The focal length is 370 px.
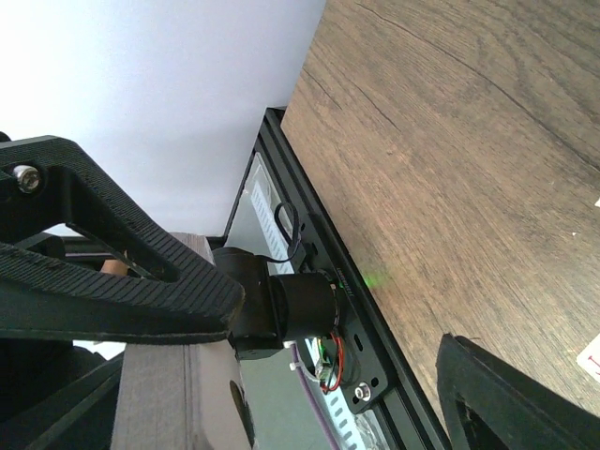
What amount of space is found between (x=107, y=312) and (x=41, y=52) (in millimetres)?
457

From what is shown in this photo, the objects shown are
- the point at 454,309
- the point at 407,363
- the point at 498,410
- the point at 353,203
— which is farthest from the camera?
the point at 353,203

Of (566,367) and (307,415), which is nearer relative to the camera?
(566,367)

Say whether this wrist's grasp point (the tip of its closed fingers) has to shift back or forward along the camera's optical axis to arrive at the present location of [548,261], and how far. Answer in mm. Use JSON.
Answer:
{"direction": "forward", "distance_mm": 99}

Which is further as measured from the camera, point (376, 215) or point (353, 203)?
point (353, 203)

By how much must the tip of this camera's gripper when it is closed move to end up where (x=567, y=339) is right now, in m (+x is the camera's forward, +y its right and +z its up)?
(0.091, 0.137, -0.025)

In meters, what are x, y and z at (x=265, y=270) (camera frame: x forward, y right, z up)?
(0.316, -0.028, -0.039)

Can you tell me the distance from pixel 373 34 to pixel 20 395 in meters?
0.34

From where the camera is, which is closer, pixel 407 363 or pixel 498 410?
pixel 498 410

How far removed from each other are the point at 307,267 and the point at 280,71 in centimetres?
27.9

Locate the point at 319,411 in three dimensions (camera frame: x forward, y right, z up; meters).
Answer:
(0.382, 0.022, -0.196)

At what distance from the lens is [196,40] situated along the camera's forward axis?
43.8 centimetres

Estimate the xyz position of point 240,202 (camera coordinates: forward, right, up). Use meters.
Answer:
(0.625, -0.098, 0.039)

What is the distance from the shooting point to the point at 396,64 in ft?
0.98

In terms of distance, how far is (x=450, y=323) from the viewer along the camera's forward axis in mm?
249

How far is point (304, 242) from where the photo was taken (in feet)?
1.35

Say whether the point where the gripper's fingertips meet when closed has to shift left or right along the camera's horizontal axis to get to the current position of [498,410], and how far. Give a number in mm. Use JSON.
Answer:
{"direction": "right", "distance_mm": 36}

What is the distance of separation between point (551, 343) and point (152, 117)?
49.4 centimetres

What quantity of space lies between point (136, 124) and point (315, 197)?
0.896ft

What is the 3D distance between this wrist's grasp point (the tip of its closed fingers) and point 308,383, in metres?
0.35

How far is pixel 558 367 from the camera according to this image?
190 millimetres

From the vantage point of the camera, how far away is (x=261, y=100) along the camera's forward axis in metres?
0.53

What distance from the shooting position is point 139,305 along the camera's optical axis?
0.07 metres

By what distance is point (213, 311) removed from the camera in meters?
0.08

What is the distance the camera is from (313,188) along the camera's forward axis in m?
0.42

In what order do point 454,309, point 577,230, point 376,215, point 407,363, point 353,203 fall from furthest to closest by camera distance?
point 353,203 → point 376,215 → point 407,363 → point 454,309 → point 577,230

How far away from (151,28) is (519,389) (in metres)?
0.48
